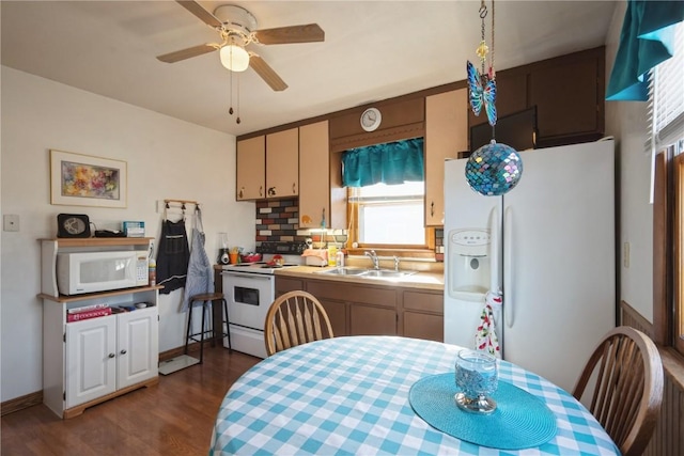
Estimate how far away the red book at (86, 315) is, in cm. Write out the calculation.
Endpoints: (67, 318), (111, 311)
True size ≈ 32.1 cm
Size in pixels = √((111 − 67)² + (318 − 311)²) = 45 px
Focal length ≈ 320 px
Depth = focal length × true size ÷ size in pixels = 320 × 32.1 ÷ 45 = 228.3 cm
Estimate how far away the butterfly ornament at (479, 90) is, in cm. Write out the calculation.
Endpoints: (468, 60), (493, 126)
True size ≈ 25.2 cm
Size in pixels = √((493 − 468)² + (126 − 60)²) = 71 px
Depth = focal length × true size ÷ size in pixels = 320 × 25.2 ÷ 71 = 113.6 cm
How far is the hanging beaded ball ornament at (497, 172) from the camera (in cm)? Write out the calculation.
Endpoints: (464, 168), (522, 168)
True size ≈ 19.1 cm
Size in pixels = 522 − 464 = 58 px
Depth = focal length × true size ÷ size in pixels = 320 × 19.1 ÷ 58 = 105.4 cm
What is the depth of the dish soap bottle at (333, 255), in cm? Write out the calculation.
Endpoints: (332, 245), (332, 266)
True size ≈ 22.1 cm
Size in pixels = 266 − 245 = 21 px
Depth = focal length × true size ÷ size in pixels = 320 × 22.1 ÷ 21 = 336.8 cm
